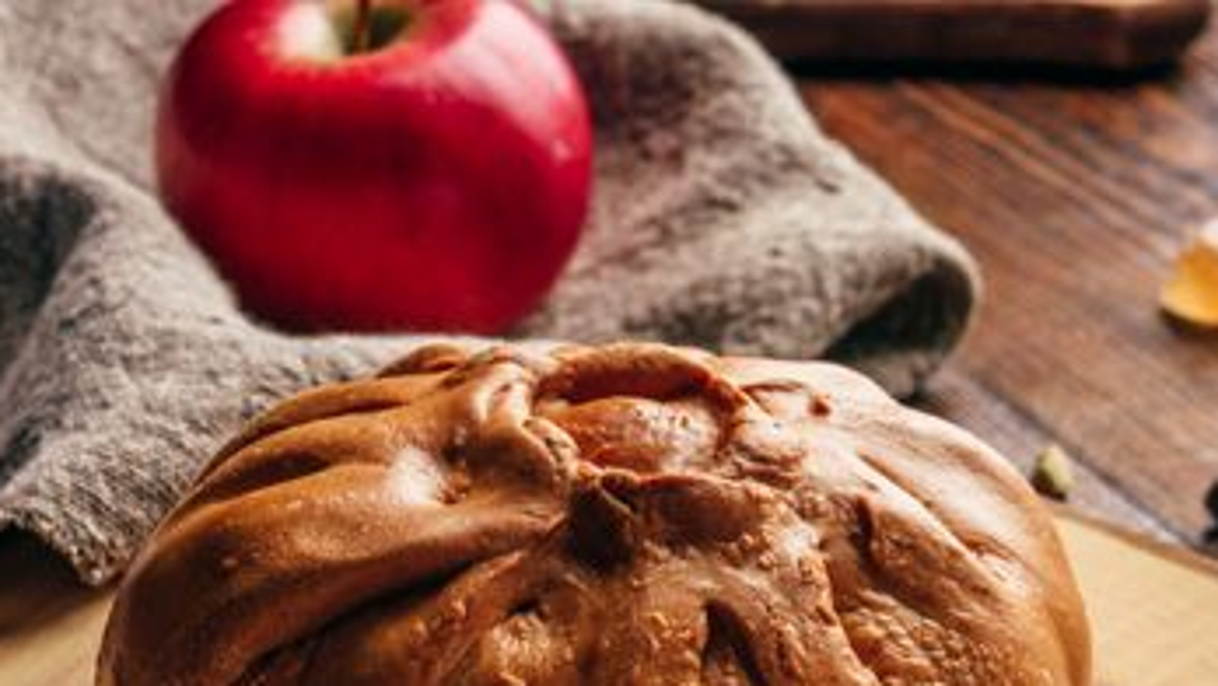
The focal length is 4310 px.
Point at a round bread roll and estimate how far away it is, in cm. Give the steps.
Position in the image: (596, 663)
Opposite edges: (99, 670), (1086, 656)
Span in pixels = √((1086 - 99)² + (670 - 656)²) = 987 px
Real span ≈ 13.1 cm
Depth = focal length × real span / span in pixels = 4310 × 13.1 / 987 = 57.2 cm
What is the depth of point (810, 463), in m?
0.586
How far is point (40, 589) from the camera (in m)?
0.659
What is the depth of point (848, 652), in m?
0.570
